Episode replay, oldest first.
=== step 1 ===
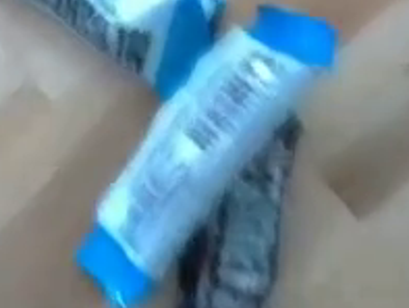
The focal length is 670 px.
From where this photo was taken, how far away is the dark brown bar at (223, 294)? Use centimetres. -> 18.9
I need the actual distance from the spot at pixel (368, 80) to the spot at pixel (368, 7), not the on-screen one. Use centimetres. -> 2.2
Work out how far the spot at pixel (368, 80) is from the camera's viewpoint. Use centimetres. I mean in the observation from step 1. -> 20.8
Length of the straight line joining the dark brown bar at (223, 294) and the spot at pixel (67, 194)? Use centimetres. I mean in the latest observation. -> 5.8
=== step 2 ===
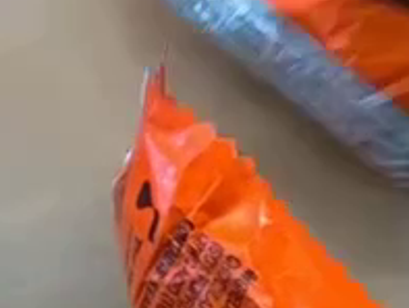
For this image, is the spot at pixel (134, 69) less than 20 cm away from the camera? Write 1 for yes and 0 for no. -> 1
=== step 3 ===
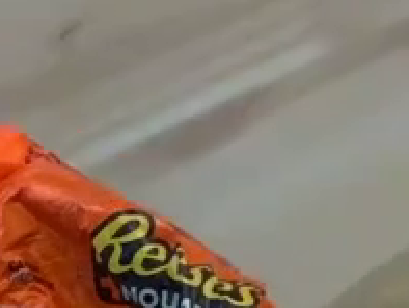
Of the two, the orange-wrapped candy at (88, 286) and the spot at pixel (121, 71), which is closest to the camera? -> orange-wrapped candy at (88, 286)
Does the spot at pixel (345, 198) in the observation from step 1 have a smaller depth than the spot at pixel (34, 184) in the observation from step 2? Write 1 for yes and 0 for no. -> 0
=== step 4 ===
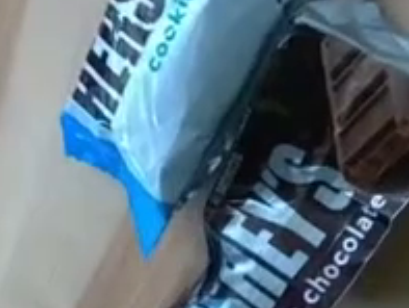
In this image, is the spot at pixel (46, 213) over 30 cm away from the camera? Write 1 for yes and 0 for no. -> 0
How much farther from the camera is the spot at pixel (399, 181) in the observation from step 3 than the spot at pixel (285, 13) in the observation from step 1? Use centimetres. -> 12.5
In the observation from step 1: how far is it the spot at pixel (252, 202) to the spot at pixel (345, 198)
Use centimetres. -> 2.9
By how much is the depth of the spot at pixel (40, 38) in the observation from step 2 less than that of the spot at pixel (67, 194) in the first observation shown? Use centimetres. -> 8.7
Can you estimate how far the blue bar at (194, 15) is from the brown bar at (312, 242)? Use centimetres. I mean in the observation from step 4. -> 3.9
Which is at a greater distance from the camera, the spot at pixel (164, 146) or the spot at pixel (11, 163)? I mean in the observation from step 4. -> spot at pixel (11, 163)
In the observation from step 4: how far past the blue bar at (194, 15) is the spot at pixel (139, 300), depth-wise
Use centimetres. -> 3.2
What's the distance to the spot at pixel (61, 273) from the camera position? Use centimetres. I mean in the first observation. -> 20.2
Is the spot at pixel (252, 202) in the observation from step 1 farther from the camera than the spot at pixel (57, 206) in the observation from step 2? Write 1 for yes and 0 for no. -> 1
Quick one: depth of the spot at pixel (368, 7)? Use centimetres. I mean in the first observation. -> 21.3
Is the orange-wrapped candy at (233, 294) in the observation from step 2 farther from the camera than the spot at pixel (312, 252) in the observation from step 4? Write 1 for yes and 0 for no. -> 0
